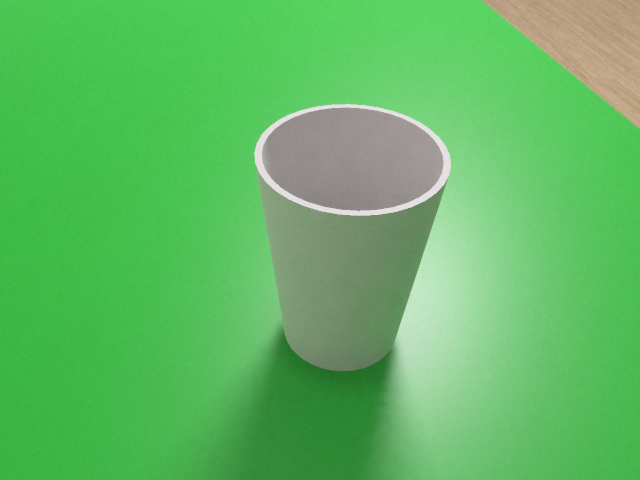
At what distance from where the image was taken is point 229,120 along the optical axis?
527 millimetres

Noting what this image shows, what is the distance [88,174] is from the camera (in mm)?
473

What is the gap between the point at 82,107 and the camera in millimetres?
534

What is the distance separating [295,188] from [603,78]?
2.41 meters

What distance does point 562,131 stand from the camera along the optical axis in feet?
1.74

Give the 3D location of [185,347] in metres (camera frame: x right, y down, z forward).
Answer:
(-0.066, 0.053, 0.366)

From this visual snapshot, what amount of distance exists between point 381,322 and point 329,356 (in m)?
0.03

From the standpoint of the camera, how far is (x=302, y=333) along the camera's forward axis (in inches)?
13.64

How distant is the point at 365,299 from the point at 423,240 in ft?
0.12

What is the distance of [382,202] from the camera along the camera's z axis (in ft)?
1.19

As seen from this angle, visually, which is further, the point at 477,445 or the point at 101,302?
the point at 101,302

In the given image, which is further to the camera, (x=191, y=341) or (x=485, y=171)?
(x=485, y=171)

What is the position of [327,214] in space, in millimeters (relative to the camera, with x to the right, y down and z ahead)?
(3, -10, 281)

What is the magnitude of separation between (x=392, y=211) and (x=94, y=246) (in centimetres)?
20.9

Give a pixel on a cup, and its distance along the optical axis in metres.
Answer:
[347,252], 0.295 metres

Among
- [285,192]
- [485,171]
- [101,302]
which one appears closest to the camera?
[285,192]

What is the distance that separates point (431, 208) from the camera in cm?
29.8

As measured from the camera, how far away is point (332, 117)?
0.34 meters
